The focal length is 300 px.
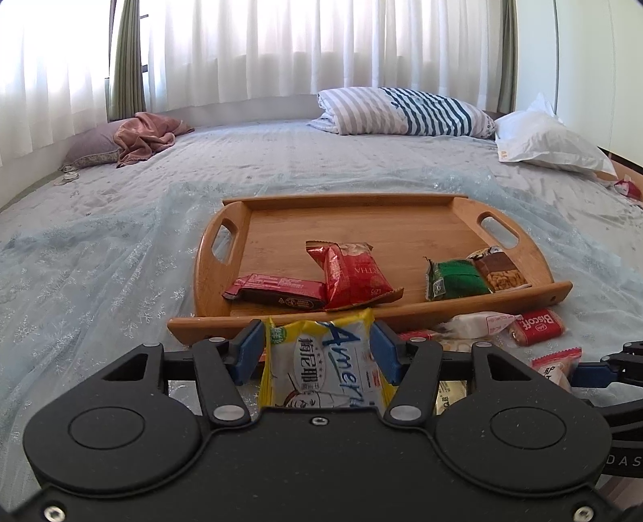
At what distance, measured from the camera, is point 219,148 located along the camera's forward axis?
0.897 metres

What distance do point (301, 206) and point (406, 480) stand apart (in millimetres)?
396

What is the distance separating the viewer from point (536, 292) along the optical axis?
0.745ft

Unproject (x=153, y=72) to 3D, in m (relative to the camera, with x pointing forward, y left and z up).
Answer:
(1.236, 0.935, 1.037)

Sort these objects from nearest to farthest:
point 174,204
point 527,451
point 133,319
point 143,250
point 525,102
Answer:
1. point 527,451
2. point 133,319
3. point 143,250
4. point 174,204
5. point 525,102

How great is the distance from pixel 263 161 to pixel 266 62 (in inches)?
42.05

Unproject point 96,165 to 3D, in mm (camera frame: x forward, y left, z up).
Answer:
(892, 879, 369)

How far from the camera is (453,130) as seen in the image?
1.226m

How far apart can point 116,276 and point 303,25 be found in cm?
162.1

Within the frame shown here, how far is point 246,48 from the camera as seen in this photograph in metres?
1.293

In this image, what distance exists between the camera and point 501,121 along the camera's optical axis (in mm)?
1242

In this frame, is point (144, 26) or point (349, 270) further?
point (144, 26)

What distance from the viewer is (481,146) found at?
3.522 feet

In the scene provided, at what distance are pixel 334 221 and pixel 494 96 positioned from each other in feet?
6.149

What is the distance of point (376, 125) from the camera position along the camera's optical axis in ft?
3.683

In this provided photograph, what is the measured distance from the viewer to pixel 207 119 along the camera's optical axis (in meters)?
1.479

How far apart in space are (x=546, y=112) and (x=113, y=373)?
1780mm

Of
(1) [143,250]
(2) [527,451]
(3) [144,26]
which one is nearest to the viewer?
(2) [527,451]

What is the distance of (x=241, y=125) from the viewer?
1.399m

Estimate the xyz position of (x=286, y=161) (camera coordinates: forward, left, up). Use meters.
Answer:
(0.687, 0.083, 0.235)

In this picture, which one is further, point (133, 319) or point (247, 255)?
point (247, 255)

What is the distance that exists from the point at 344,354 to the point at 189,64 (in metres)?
1.768

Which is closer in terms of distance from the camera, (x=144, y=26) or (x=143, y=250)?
(x=143, y=250)
